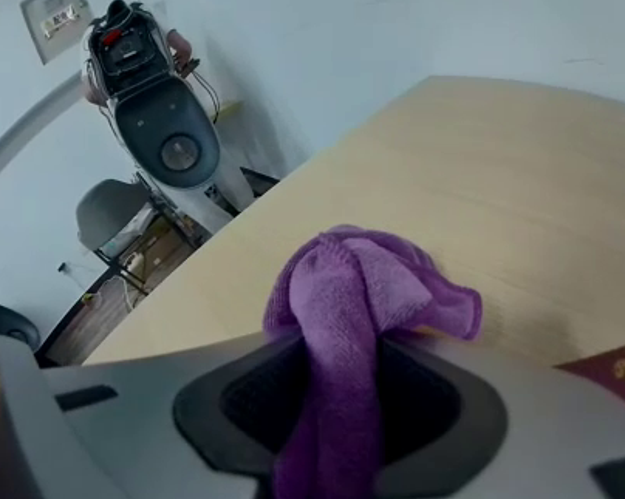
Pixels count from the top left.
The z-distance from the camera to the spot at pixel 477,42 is 322 mm.
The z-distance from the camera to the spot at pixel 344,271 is 101 mm.
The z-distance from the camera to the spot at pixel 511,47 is 276 mm.
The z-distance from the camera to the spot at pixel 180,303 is 252 mm.
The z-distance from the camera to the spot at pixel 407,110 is 365 mm.
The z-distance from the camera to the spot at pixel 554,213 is 153 mm.
